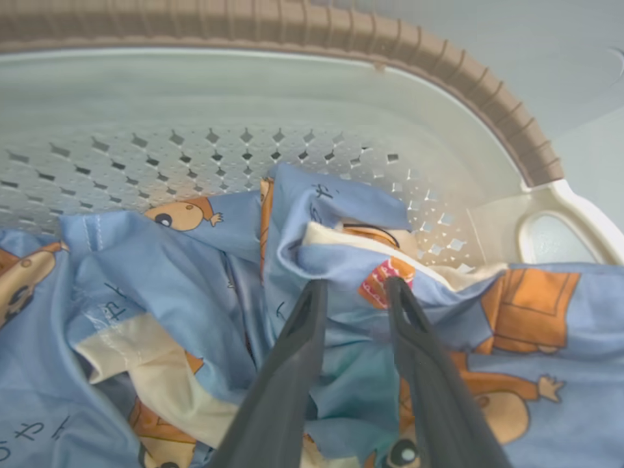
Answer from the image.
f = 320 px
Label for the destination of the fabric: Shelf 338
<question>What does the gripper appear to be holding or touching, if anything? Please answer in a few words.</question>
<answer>Blue patterned fabric</answer>
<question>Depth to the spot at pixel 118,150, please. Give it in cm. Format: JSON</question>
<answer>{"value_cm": 11.5}</answer>
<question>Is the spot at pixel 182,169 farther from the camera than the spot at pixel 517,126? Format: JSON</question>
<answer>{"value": true}</answer>
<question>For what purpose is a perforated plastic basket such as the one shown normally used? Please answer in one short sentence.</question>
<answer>It is normally used to hold or carry laundry.</answer>
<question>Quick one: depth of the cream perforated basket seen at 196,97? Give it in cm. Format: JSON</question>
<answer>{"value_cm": 9.8}</answer>
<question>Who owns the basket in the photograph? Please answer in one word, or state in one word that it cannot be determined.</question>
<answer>Unknown</answer>
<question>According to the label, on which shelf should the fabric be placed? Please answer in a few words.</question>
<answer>Shelf 338</answer>
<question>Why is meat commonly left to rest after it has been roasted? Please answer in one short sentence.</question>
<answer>Resting helps the meat retain its juices when it is cut.</answer>
